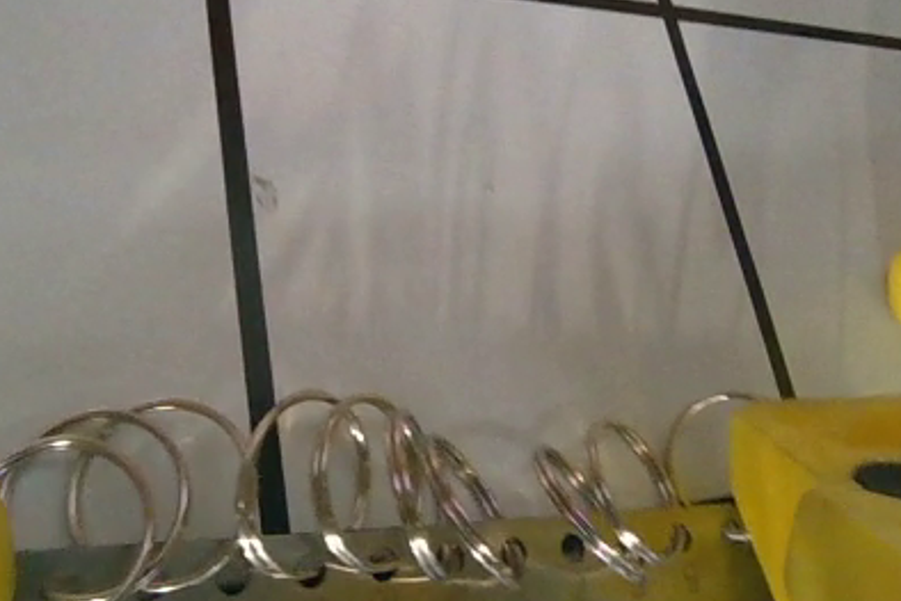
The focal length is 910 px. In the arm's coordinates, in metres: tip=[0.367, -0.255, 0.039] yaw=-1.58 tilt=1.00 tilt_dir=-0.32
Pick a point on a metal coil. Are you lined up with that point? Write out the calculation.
Metal coil: pixel (444, 499)
Where the gripper would land, going straight down: (307, 555)
Error right in the picture ≈ 0.020 m
Error up in the picture ≈ 0.008 m
Picture right, in the arm's axes = (cos(yaw), sin(yaw)) = (cos(-1.58), sin(-1.58)) = (-0.009, -1.000)
Picture up, in the arm's axes = (-sin(yaw), cos(yaw)) = (1.000, -0.009)
Move = error right × picture right + error up × picture up = 0.020 × (-0.009, -1.000) + 0.008 × (1.000, -0.009) = (0.008, -0.020) m
New position = tip + move = (0.367, -0.255) + (0.008, -0.020) = (0.375, -0.275) m
Distance to move = √(0.008² + (-0.020)²) = 0.022 m
Lined up (within 0.02 m)? 0.022 ≥ 0.02, so no
